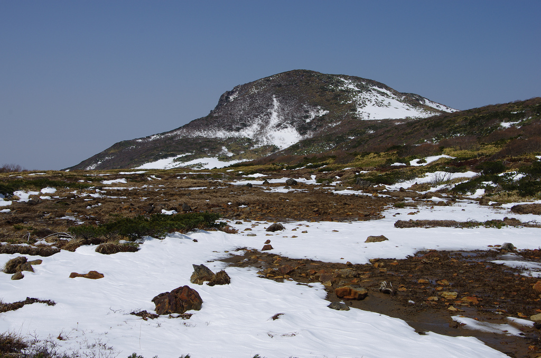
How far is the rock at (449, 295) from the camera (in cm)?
551.2
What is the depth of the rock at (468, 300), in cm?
528.9
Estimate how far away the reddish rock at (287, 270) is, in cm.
703.1
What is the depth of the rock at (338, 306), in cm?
516.0
